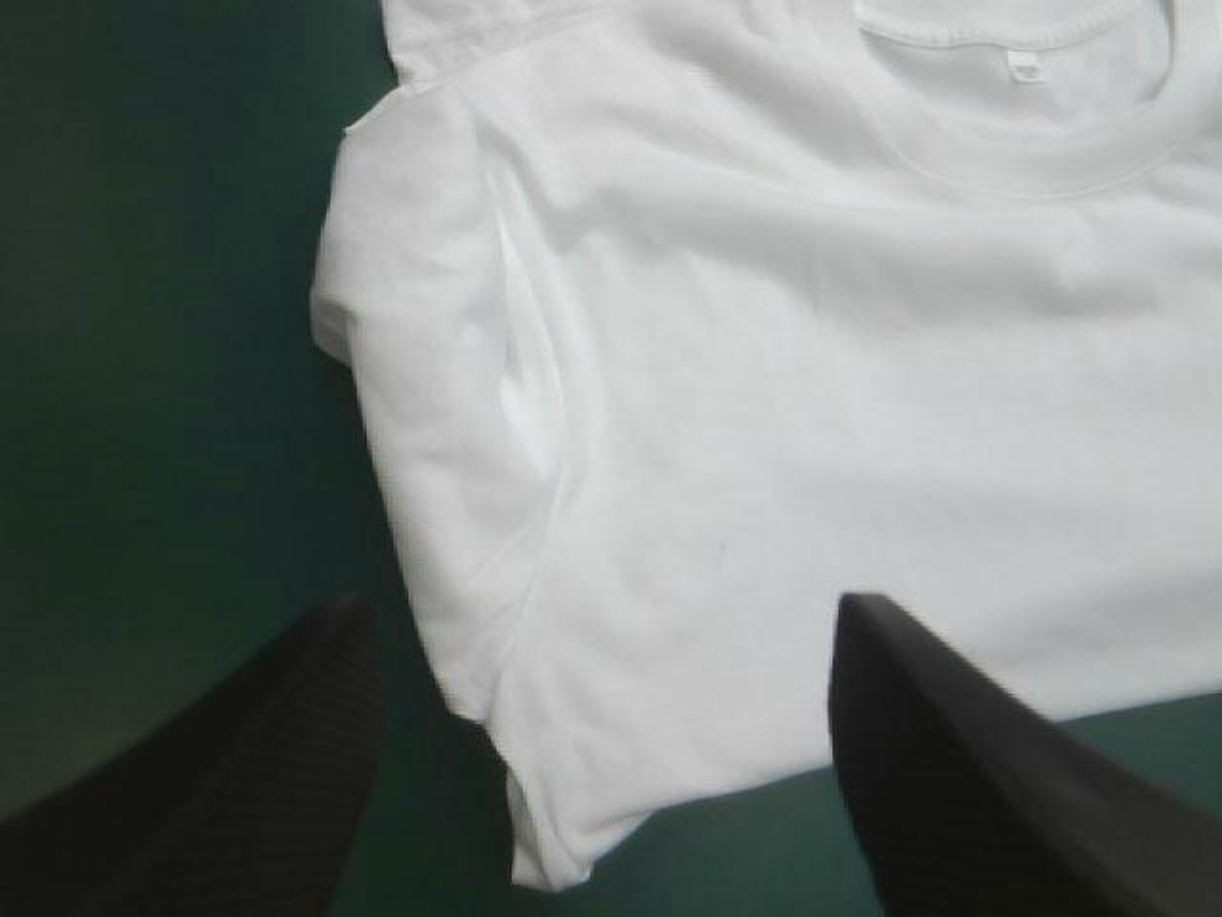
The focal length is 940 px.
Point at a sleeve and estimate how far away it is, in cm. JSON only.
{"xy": [422, 300], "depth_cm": 31.6}
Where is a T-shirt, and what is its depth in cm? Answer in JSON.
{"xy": [739, 314], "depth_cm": 35.5}
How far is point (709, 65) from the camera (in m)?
0.376
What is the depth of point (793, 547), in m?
0.336
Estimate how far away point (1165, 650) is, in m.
0.337
